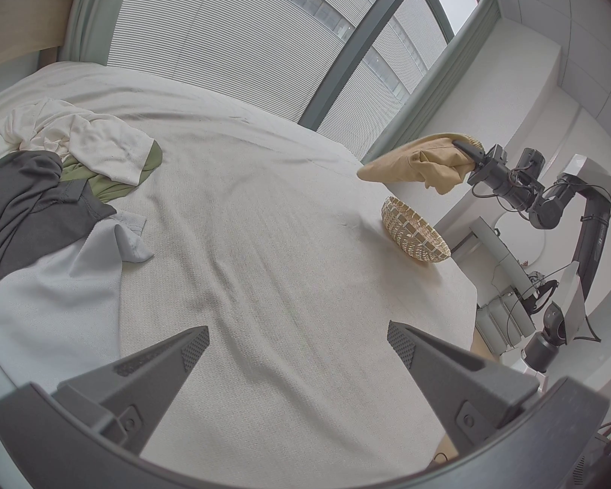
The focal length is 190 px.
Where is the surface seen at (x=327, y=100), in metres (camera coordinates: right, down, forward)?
(0.165, -0.995, 1.141)

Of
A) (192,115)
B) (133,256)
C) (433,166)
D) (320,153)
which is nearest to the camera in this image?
(133,256)

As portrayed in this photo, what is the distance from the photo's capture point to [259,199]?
340 millimetres

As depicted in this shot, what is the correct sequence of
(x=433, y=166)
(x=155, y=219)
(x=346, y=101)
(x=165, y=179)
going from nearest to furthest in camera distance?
(x=155, y=219) < (x=165, y=179) < (x=433, y=166) < (x=346, y=101)

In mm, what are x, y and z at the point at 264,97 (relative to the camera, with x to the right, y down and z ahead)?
(-252, -946, 1033)

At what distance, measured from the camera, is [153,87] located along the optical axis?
0.428 metres

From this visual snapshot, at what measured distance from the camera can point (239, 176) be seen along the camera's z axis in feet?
1.154

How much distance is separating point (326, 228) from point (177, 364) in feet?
1.181

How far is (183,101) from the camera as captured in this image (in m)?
0.461

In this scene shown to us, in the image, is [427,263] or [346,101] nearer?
[427,263]

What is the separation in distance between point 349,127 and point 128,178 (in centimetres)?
161.6

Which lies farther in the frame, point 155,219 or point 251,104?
point 251,104

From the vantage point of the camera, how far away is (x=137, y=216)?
179mm

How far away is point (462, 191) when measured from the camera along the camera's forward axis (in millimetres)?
1502

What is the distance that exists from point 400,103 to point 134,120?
76.03 inches

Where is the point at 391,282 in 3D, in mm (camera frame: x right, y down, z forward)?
(183, 82, 397)

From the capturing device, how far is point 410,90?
1.302 meters

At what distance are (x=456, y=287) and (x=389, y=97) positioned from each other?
1553mm

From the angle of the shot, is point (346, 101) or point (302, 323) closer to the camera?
point (302, 323)

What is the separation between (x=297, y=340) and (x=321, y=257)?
0.154 metres

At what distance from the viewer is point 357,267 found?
365 mm

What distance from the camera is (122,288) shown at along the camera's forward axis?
13.4 centimetres

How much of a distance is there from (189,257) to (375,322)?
0.925ft
